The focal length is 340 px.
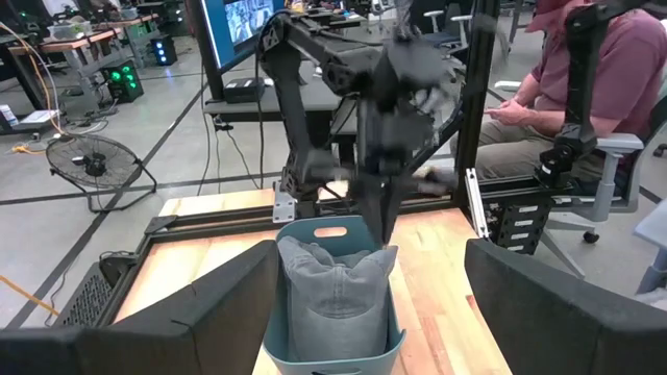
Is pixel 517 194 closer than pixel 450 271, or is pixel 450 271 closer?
pixel 450 271

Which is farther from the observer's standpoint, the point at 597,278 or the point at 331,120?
the point at 597,278

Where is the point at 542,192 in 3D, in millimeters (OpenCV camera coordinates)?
(504, 3, 818)

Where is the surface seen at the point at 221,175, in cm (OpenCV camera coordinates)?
(-96.0, -12.9, 282.5)

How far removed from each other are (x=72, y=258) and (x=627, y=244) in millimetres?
3222

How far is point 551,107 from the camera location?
53.45 inches

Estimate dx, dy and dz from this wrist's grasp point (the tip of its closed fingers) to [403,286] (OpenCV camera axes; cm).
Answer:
(11.6, 16.0, 51.9)

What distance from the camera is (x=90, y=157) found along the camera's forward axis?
2.360 meters

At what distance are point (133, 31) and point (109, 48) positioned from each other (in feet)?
2.196

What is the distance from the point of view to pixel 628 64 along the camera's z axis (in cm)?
104.3

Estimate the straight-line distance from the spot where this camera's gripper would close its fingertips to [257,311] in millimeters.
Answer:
39

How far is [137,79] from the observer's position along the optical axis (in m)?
4.907

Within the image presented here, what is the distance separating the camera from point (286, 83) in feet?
2.135

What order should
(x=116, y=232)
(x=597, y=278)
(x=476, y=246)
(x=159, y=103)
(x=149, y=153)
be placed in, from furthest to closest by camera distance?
(x=159, y=103) > (x=149, y=153) > (x=116, y=232) > (x=597, y=278) > (x=476, y=246)

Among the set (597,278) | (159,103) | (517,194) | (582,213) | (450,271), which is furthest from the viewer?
(159,103)

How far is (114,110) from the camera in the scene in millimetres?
4487

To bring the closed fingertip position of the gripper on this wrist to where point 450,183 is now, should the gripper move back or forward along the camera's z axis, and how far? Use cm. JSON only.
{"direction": "forward", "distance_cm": 30.8}

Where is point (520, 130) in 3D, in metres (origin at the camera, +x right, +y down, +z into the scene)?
(0.818, -0.267, 1.489)

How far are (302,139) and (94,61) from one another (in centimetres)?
520.3

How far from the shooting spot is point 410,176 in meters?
0.389

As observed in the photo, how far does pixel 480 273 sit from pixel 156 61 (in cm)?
698.6

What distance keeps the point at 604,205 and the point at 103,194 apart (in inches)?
125.89

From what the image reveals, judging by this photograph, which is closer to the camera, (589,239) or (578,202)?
(578,202)

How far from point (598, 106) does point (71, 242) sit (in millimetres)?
2936

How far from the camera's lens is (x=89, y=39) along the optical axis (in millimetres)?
4289

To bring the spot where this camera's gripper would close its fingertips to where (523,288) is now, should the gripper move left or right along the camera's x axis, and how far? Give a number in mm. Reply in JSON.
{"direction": "right", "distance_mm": 33}

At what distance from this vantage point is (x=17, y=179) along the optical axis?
9.891 ft
